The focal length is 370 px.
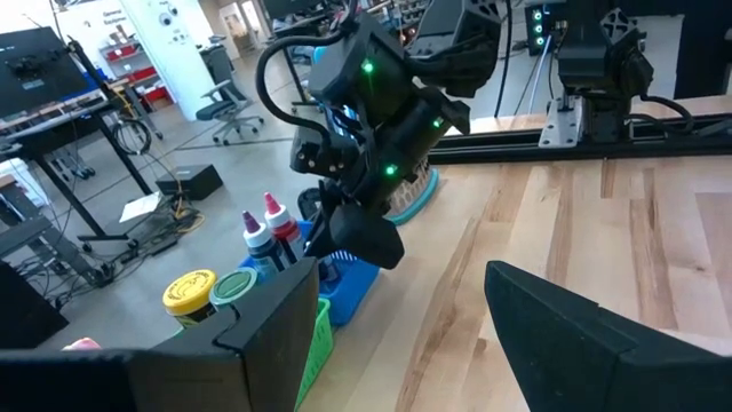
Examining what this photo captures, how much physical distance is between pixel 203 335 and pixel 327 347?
0.314 metres

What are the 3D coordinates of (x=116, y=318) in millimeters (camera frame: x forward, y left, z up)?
(2106, 1453, -627)

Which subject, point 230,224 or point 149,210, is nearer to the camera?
point 230,224

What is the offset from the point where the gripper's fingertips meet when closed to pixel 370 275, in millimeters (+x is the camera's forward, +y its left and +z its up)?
(313, 9, -56)

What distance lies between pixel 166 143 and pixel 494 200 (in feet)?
17.906

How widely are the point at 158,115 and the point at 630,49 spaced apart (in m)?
6.619

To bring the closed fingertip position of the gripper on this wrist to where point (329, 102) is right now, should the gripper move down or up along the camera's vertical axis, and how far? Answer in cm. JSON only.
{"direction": "up", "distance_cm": 10.6}

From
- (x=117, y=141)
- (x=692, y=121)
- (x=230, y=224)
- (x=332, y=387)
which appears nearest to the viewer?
(x=332, y=387)

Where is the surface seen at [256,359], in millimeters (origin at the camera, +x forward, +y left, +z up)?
(64, 20, -26)

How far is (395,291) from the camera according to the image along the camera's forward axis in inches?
16.26

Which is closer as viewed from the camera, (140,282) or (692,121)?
(692,121)

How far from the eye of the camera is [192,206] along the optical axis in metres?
3.150

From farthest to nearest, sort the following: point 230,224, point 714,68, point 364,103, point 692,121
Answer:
point 230,224, point 714,68, point 692,121, point 364,103

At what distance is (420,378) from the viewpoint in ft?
1.038

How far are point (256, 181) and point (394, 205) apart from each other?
2.887 meters

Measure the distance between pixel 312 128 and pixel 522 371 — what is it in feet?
0.885

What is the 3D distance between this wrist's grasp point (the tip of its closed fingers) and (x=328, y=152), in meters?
0.230

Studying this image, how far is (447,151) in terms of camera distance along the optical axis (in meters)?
0.629

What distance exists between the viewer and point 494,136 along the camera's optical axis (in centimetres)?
61.5

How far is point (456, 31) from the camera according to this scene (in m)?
0.319

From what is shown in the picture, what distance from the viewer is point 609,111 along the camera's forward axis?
48.1 centimetres

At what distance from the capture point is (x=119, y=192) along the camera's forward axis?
371.2 cm

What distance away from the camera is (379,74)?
29.6cm

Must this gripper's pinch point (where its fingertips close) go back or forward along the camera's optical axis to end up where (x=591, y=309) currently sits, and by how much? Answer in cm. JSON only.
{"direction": "back", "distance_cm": 3.6}

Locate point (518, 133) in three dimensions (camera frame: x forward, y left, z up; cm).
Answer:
(59.9, -24.2, 12.3)

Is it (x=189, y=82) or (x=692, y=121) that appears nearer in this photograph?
(x=692, y=121)

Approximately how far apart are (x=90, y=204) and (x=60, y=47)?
1644mm
